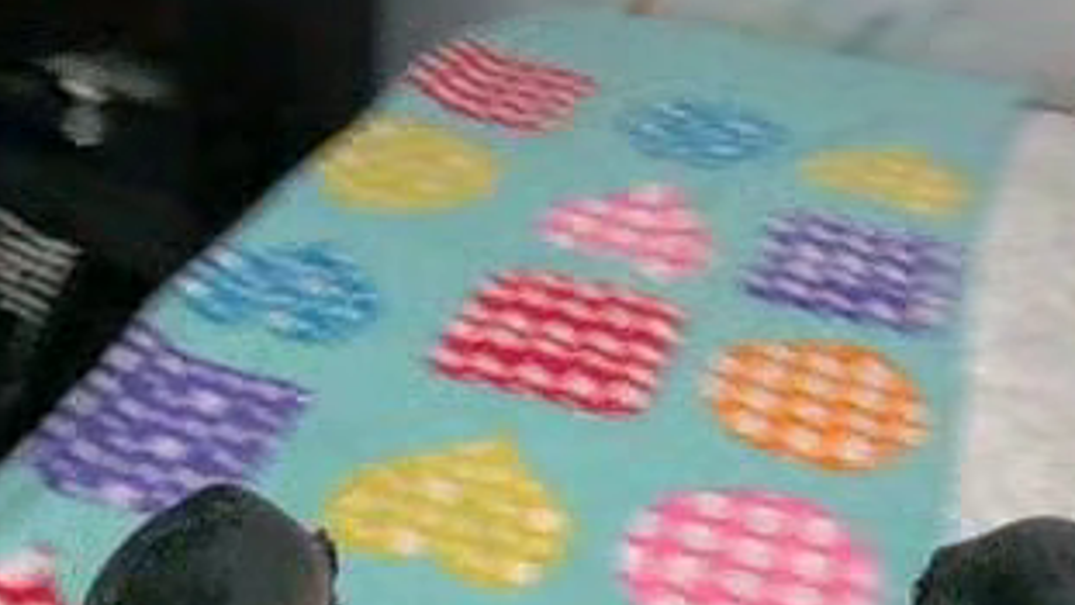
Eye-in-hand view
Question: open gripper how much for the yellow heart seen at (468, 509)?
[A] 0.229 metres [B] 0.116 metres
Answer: [B]

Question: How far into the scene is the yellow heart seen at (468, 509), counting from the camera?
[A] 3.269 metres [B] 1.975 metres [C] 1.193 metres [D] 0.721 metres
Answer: [D]

